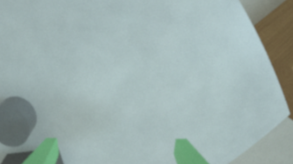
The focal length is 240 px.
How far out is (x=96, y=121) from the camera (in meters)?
0.200

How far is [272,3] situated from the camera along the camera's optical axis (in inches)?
44.53

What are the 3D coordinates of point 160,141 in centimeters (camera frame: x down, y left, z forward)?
(5.5, -1.4, 21.5)

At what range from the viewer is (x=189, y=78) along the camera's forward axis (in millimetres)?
202

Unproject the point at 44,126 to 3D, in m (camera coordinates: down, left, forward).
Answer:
(0.039, 0.090, 0.194)

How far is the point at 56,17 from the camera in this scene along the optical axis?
17.2 centimetres

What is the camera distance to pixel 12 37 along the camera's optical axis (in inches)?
6.66

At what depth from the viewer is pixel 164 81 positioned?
7.85 inches

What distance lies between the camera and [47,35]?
6.85 inches

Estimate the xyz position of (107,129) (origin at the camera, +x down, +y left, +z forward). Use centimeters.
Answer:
(4.2, 3.4, 20.4)

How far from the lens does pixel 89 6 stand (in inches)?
6.83

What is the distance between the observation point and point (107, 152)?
0.210 meters
